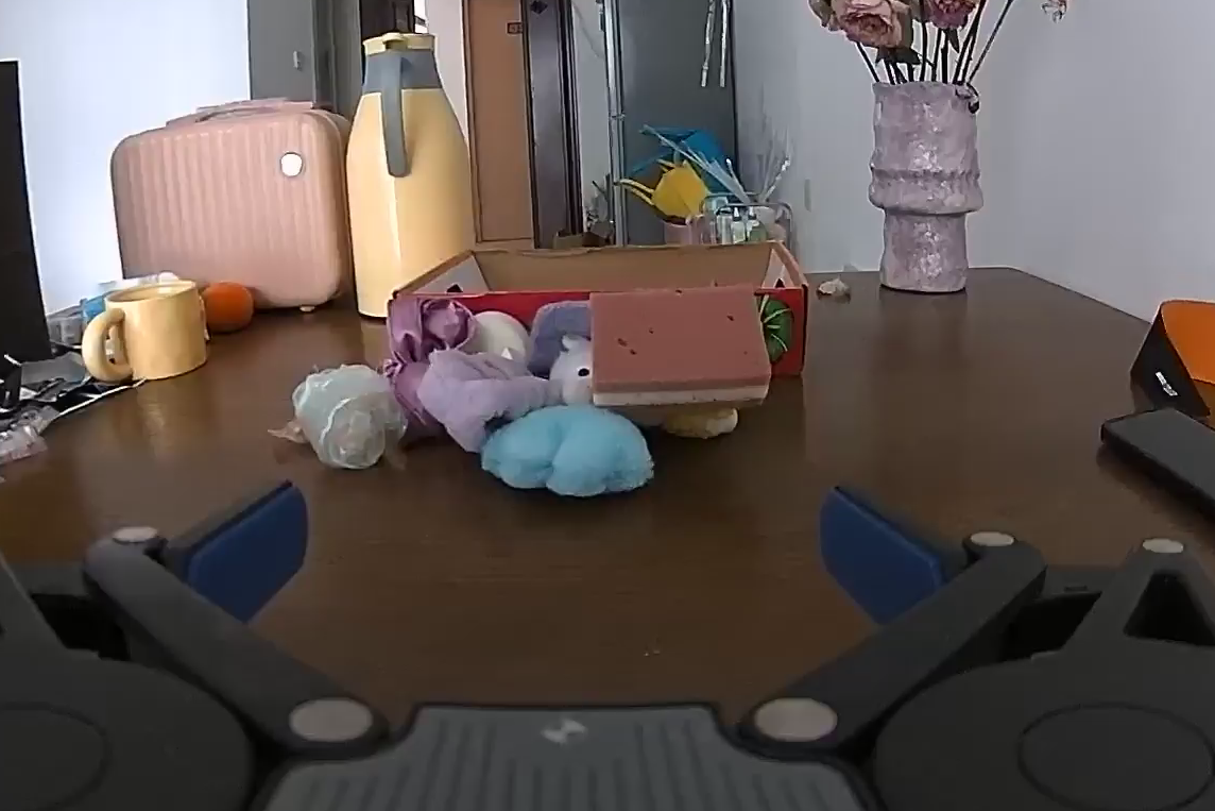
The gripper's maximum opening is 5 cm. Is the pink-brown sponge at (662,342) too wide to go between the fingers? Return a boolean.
True
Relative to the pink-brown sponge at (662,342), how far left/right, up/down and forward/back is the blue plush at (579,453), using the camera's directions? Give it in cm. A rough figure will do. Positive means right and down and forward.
[-5, 5, -5]
